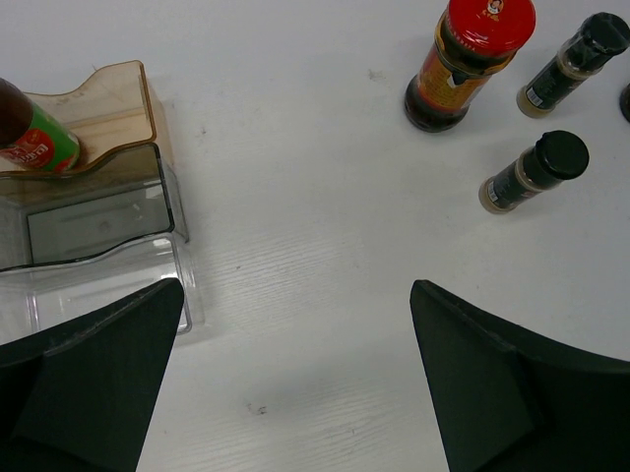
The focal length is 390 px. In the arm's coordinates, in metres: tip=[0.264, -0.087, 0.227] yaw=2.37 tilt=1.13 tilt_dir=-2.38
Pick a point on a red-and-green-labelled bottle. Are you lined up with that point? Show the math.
Red-and-green-labelled bottle: at (35, 142)
Going straight down, the gripper lands at: (289, 317)
Error right in the image: about -0.206 m
Error up in the image: about 0.132 m
Image right, in the arm's axes = (cos(yaw), sin(yaw)) = (cos(2.37), sin(2.37)) = (-0.717, 0.697)
Image up, in the arm's axes = (-sin(yaw), cos(yaw)) = (-0.697, -0.717)
Move = error right * image right + error up * image up = -0.206 * (-0.717, 0.697) + 0.132 * (-0.697, -0.717) = (0.056, -0.238) m
New position = tip + move = (0.264, -0.087) + (0.056, -0.238) = (0.320, -0.325) m
Length of the move = sqrt(0.056^2 + (-0.238)^2) = 0.244 m
Lined up (within 0.02 m)? 0.244 >= 0.02, so no
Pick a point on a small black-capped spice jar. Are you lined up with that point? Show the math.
Small black-capped spice jar: at (558, 157)
Going straight down, the gripper lands at: (289, 317)
Error right in the image: about 0.200 m
Error up in the image: about 0.113 m
Image right, in the arm's axes = (cos(yaw), sin(yaw)) = (cos(2.37), sin(2.37)) = (-0.717, 0.697)
Image up, in the arm's axes = (-sin(yaw), cos(yaw)) = (-0.697, -0.717)
Move = error right * image right + error up * image up = 0.200 * (-0.717, 0.697) + 0.113 * (-0.697, -0.717) = (-0.222, 0.058) m
New position = tip + move = (0.264, -0.087) + (-0.222, 0.058) = (0.042, -0.029) m
Length of the move = sqrt((-0.222)^2 + 0.058^2) = 0.229 m
Lined up (within 0.02 m)? 0.229 >= 0.02, so no
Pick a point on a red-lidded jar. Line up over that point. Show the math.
Red-lidded jar: at (479, 33)
Going straight down, the gripper lands at: (289, 317)
Error right in the image: about 0.131 m
Error up in the image: about 0.192 m
Image right, in the arm's axes = (cos(yaw), sin(yaw)) = (cos(2.37), sin(2.37)) = (-0.717, 0.697)
Image up, in the arm's axes = (-sin(yaw), cos(yaw)) = (-0.697, -0.717)
Move = error right * image right + error up * image up = 0.131 * (-0.717, 0.697) + 0.192 * (-0.697, -0.717) = (-0.228, -0.046) m
New position = tip + move = (0.264, -0.087) + (-0.228, -0.046) = (0.036, -0.133) m
Length of the move = sqrt((-0.228)^2 + (-0.046)^2) = 0.233 m
Lined up to begin with (within 0.02 m)? 0.233 >= 0.02, so no
